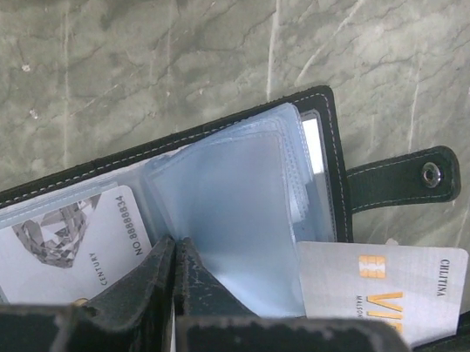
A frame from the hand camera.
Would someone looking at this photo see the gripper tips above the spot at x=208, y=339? Yes.
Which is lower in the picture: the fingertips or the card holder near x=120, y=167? The fingertips are lower in the picture.
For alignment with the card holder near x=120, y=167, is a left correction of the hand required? Yes.
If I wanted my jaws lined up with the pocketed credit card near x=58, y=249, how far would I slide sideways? 0.044 m to the left, approximately.
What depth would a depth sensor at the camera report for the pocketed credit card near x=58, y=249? About 0.140 m.
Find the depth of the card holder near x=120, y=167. That's 0.140 m.
